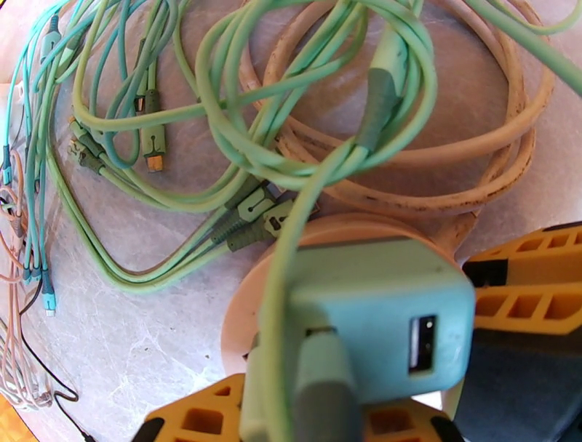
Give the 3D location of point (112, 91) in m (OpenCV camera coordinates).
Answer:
(-0.094, -0.075, 0.127)

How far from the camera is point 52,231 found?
15.5 cm

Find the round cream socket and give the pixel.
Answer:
(238, 330)

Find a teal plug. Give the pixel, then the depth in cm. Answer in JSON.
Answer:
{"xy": [378, 319], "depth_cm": 5.8}

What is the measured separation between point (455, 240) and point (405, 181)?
0.031m

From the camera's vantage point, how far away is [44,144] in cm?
13.9

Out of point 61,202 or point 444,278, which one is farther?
point 61,202

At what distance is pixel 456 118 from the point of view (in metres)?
0.103

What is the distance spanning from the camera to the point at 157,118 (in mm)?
99

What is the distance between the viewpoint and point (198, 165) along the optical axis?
128 mm

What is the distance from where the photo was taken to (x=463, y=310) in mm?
55

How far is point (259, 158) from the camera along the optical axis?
9.6 cm

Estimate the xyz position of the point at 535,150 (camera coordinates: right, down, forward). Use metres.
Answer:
(0.109, -0.037, 0.097)

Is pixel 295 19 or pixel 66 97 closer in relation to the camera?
pixel 295 19

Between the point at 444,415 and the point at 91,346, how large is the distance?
216 mm

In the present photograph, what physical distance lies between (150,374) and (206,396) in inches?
4.67

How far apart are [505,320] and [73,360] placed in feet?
0.908

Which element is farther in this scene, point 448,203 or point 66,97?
point 66,97

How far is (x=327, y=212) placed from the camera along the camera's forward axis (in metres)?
0.120
